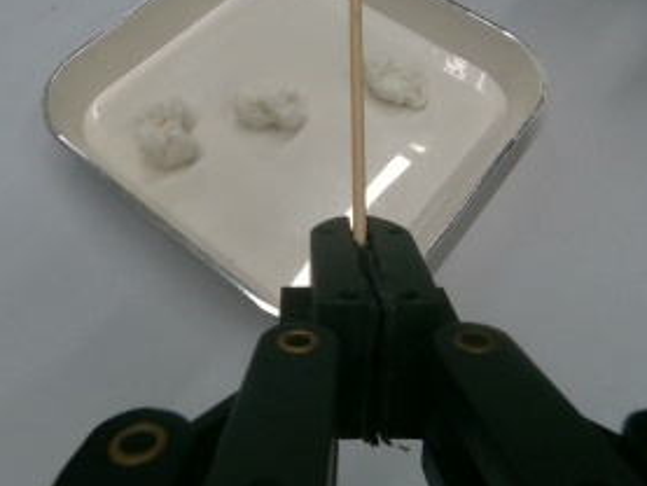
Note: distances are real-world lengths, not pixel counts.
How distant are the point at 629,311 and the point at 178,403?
0.499 feet

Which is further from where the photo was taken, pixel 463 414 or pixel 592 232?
pixel 592 232

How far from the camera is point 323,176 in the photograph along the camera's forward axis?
190 millimetres

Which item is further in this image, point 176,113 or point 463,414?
point 176,113

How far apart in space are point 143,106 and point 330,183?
8.2 cm

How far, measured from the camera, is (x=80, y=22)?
0.722ft

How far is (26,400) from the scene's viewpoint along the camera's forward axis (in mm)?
151

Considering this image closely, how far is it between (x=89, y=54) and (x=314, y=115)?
8.9cm

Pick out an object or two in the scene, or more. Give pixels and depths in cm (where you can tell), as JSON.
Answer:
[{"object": "square white tray", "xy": [113, 50], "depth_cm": 19.6}, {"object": "thin wooden skewer", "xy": [356, 92]}]

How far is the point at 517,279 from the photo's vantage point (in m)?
0.179

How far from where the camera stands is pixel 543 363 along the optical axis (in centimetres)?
16.7

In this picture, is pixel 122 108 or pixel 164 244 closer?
pixel 164 244

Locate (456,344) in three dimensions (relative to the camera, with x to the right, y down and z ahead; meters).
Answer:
(0.018, 0.014, 0.070)

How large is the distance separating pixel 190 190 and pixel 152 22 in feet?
0.257

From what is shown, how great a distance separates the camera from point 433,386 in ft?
0.236

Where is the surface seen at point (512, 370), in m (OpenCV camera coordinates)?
(0.024, 0.016, 0.066)

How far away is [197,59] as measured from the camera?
8.31 inches

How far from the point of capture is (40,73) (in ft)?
0.676
